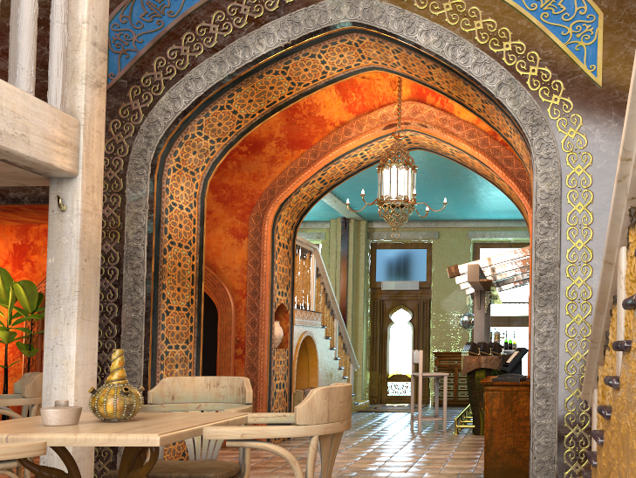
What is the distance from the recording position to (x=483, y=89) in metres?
6.98

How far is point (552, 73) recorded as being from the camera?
22.4 feet

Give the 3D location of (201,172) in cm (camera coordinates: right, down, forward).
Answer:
(-120, -68, 856)

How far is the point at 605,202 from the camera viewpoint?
652cm

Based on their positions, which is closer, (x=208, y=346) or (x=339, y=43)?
(x=339, y=43)

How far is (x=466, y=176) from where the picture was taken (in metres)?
13.4

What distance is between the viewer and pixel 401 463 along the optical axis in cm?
849

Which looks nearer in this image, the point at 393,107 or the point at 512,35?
the point at 512,35

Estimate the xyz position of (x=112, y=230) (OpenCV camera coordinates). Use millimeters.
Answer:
(-1870, -52, 7730)

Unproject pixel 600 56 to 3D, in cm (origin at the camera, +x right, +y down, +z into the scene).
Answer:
(255, -171, 671)

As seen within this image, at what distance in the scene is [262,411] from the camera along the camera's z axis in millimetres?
10342

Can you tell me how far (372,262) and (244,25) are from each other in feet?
36.7

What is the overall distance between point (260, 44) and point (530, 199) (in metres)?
4.20

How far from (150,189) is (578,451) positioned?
4744mm

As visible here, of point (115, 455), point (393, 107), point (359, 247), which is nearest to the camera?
point (115, 455)

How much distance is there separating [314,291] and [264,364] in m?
2.81

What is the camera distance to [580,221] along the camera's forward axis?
656 centimetres

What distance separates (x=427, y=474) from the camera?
301 inches

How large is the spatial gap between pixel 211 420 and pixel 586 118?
15.3 ft

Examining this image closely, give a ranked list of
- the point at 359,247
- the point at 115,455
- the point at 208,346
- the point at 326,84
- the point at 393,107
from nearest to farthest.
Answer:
the point at 115,455 < the point at 326,84 < the point at 393,107 < the point at 208,346 < the point at 359,247

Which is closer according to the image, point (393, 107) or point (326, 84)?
point (326, 84)

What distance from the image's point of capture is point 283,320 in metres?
11.4

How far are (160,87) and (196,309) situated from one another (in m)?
2.28
